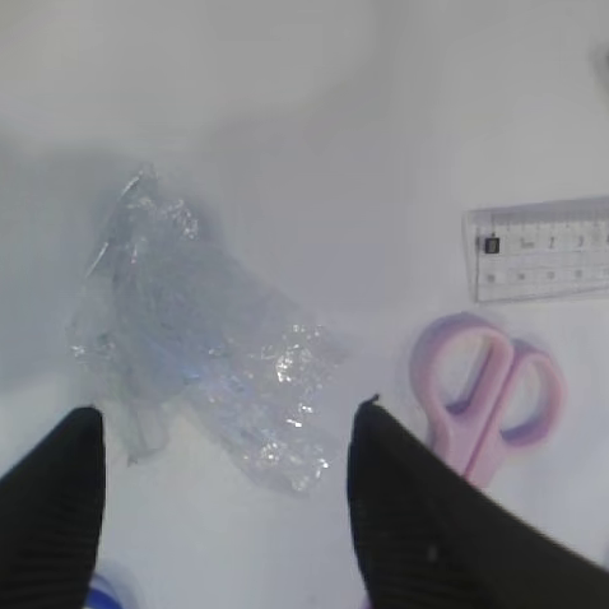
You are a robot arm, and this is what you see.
Approach-axis distance from fingertips to the ruler near (549, 250), please. In centimetres, please. Answer in a sentence.
It's 8.0 cm.

The ruler near (549, 250): lateral and vertical shift needed to align the TCP? In centimetres, please. Answer in a sentence.
The move is 9.7 cm to the right and 1.4 cm up.

lateral offset of the pink scissors near (473, 444) from the gripper fingers? In centimetres, please. Tell me briefly.
Just about 7.3 cm to the right.

